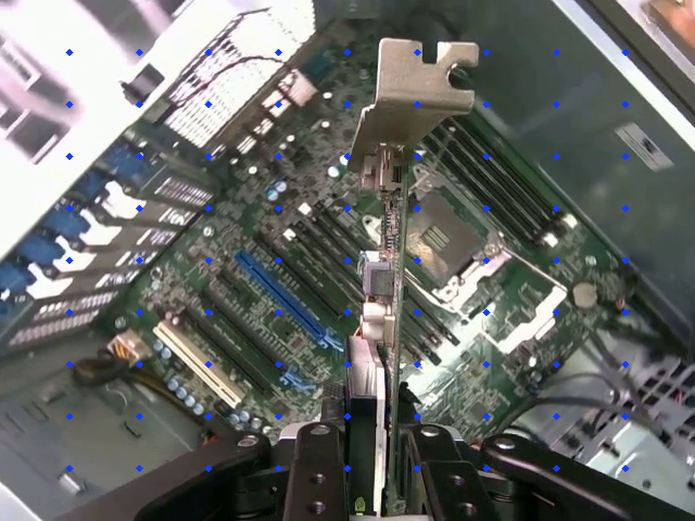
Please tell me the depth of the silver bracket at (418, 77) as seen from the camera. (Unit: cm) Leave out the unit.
9.7
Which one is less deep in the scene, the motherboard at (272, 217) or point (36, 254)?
point (36, 254)
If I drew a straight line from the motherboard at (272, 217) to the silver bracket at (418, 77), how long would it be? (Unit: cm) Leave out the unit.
24.6
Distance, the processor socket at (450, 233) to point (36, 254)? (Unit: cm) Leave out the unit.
26.4
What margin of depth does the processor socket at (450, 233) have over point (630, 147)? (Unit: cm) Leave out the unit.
10.1
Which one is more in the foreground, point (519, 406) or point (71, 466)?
point (71, 466)
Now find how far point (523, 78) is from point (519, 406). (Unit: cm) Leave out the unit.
24.0
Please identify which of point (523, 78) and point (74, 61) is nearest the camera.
point (523, 78)
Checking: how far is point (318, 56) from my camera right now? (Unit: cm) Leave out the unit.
31.6
